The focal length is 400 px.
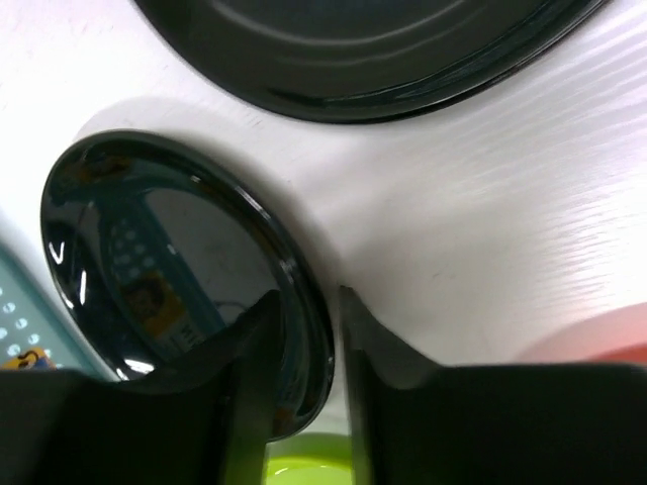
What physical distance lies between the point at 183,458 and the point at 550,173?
10.8cm

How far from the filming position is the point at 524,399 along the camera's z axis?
0.031 metres

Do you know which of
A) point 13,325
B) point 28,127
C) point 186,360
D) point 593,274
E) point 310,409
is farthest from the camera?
point 13,325

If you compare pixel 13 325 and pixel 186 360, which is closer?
pixel 186 360

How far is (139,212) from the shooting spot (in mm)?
157

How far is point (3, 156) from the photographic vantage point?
0.201m

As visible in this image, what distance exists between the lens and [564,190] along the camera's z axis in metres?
0.107

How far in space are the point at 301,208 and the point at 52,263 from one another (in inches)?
5.03

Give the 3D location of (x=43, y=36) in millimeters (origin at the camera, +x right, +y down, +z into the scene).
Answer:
(-112, -83, 157)

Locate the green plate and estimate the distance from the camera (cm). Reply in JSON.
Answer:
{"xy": [303, 460], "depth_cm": 18.3}

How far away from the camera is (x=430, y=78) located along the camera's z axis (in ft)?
0.318

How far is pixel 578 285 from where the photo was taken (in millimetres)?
117

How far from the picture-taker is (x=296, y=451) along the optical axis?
0.613 feet

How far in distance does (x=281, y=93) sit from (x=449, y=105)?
0.047m

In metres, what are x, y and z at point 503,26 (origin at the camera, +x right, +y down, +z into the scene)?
(0.039, -0.048, 0.087)

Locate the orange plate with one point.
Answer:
(633, 355)

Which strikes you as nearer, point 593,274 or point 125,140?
point 593,274

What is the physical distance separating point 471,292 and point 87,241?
0.523ft

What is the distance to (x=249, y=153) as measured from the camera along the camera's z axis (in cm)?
14.2
